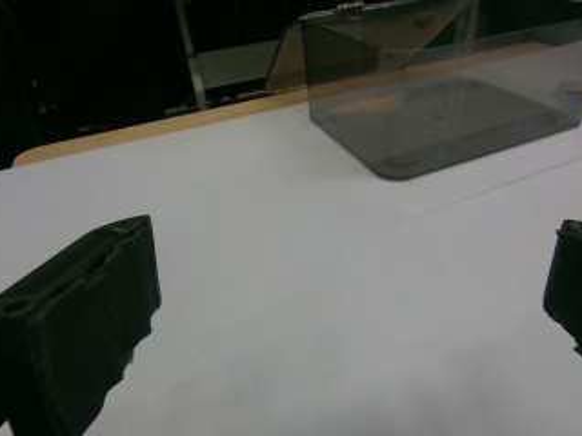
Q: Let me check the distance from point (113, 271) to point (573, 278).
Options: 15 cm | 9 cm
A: 9 cm
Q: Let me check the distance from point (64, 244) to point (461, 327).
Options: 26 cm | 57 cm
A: 26 cm
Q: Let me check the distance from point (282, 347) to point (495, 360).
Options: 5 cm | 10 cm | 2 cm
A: 10 cm
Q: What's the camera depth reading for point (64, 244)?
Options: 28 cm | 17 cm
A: 28 cm
